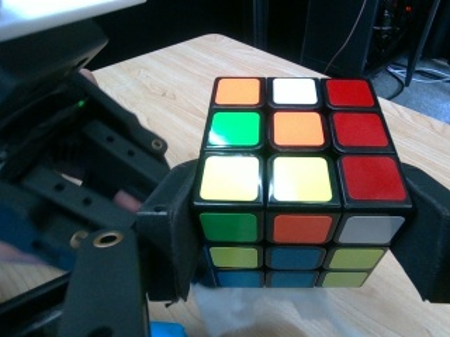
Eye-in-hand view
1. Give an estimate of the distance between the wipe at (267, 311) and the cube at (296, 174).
15.8 cm
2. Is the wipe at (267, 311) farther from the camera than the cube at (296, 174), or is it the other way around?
The wipe
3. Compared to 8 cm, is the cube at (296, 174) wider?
No
